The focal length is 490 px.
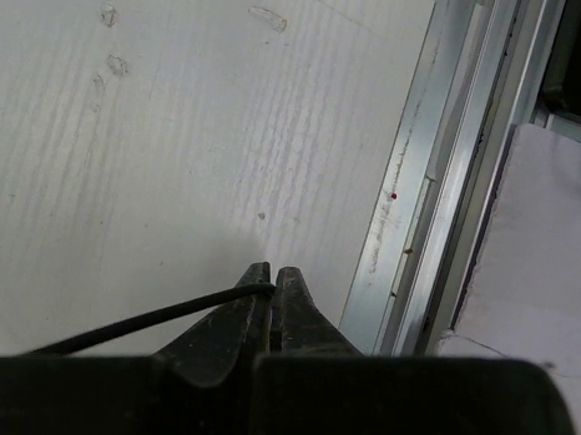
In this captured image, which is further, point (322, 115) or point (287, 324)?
point (322, 115)

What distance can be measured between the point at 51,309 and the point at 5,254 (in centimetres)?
2.3

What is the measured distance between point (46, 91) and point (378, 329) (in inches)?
5.83

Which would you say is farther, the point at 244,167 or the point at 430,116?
the point at 430,116

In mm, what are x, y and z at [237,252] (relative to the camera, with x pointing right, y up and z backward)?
(-19, -12, -174)

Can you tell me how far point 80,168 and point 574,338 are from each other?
0.21m

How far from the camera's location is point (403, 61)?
0.18m

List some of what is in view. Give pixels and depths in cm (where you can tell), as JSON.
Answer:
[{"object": "table", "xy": [91, 106], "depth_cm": 15.7}, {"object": "thin cable", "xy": [141, 320]}]

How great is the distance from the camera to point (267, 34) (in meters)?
0.17

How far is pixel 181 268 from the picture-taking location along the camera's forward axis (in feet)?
0.56

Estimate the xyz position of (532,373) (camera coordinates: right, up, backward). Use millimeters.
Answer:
(17, -11, -34)

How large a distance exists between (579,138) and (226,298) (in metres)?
0.17

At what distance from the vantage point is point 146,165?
0.535 ft

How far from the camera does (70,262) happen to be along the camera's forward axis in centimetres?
16.1

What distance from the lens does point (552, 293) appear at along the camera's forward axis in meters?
0.21

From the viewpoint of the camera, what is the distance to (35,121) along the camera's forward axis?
0.15 m

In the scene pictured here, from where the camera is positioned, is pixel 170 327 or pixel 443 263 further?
pixel 443 263

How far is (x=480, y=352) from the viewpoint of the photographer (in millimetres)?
201
